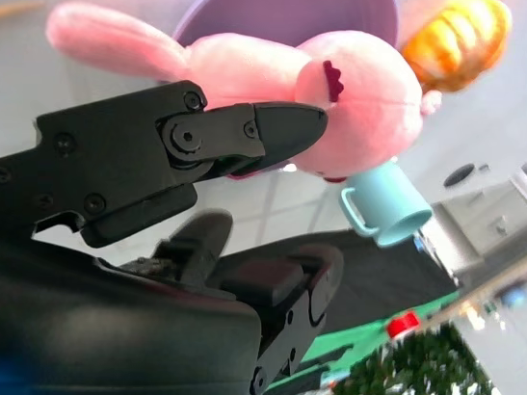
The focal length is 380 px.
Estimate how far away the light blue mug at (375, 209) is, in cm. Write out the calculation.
Real span ≈ 8.7 cm
Endpoints: (354, 227), (410, 183)
Apparent span = √((410 - 354)² + (227 - 183)²) = 71 px
Distance = focal length × real span / apparent span = 380 × 8.7 / 71 = 46.6 cm
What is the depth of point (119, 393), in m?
0.061
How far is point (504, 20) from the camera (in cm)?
31.4
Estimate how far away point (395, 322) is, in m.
1.019
